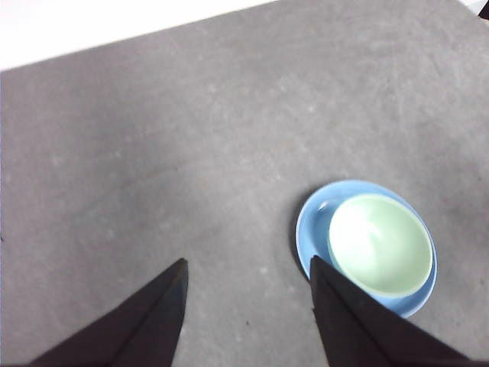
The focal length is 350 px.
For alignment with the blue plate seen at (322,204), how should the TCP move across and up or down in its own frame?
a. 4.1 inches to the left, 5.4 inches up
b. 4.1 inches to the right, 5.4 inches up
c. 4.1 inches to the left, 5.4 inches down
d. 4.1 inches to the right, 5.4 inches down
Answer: d
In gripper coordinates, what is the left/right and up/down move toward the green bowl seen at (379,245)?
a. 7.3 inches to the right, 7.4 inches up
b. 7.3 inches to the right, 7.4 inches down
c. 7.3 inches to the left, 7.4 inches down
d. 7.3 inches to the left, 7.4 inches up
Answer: b
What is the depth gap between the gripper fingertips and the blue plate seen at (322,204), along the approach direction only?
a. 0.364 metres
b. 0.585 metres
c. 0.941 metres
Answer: a
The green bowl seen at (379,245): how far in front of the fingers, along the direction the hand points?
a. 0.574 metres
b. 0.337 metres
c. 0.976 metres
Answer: b
